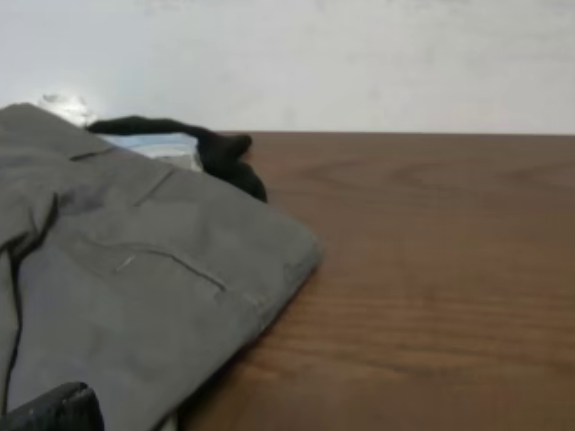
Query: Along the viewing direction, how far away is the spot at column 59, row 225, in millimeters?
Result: Approx. 408 mm.
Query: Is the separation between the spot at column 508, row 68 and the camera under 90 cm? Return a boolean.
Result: True
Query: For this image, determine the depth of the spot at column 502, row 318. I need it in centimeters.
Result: Approx. 35.4 cm.
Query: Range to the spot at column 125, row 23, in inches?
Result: Approx. 23.2 in.
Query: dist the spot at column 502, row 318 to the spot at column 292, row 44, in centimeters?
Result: Approx. 35.7 cm.
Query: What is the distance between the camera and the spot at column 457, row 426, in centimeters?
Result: Approx. 28.7 cm.
